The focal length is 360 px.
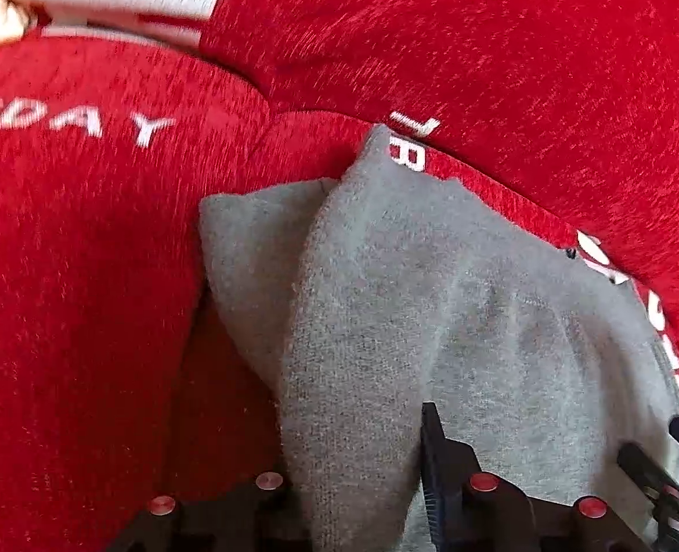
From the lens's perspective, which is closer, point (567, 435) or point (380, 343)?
point (380, 343)

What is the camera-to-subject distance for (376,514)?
0.08 metres

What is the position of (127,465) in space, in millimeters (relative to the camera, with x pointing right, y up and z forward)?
(-83, -67, 105)

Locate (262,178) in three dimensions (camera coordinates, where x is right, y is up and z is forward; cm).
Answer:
(-4.9, 6.2, 21.7)

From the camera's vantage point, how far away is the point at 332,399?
104 mm

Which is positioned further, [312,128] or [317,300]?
[312,128]

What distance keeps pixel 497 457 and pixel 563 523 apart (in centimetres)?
7.8

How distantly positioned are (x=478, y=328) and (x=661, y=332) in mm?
481

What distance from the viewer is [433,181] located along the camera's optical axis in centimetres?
21.8

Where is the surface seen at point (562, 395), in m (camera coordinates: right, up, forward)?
(0.121, -0.063, 0.160)

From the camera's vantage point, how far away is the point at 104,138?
0.483 ft

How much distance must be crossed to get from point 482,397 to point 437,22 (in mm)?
215

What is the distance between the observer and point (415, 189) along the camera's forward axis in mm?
201

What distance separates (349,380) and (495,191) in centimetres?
22.8

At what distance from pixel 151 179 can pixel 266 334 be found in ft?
0.33

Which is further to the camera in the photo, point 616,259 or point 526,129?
point 616,259

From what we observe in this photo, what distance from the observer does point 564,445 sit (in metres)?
0.14

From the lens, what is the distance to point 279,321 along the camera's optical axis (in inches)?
5.72

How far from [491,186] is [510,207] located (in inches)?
0.99

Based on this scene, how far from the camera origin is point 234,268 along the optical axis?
0.16m

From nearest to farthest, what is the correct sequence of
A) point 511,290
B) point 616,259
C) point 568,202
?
point 511,290 → point 568,202 → point 616,259

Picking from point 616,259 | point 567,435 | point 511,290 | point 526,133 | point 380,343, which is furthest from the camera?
point 616,259

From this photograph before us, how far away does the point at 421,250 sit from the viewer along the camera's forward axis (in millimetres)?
171
